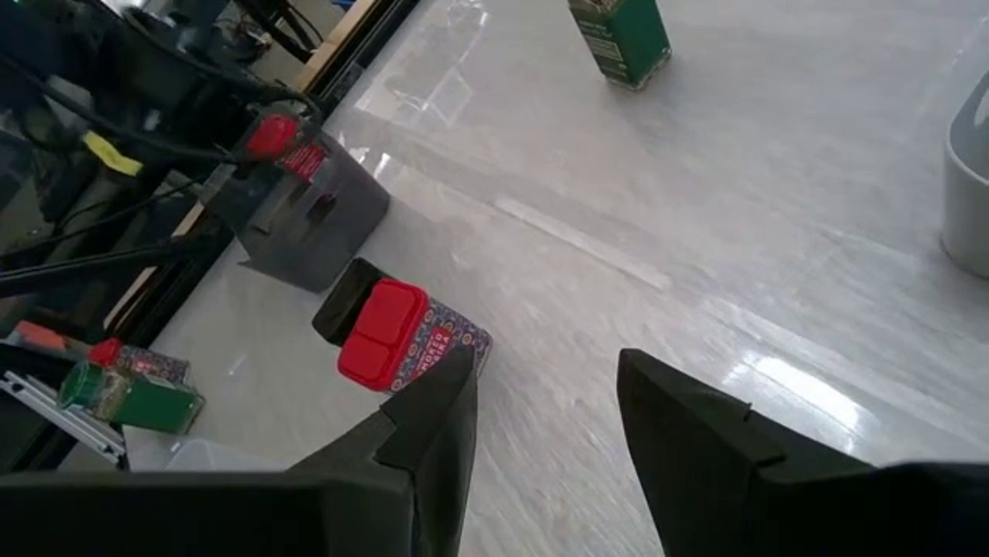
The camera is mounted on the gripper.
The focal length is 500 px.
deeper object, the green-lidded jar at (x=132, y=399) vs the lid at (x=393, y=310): The green-lidded jar
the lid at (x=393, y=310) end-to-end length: 0.065 metres
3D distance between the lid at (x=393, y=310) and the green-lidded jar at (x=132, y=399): 0.339 metres
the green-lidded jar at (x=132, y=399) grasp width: 0.046 metres
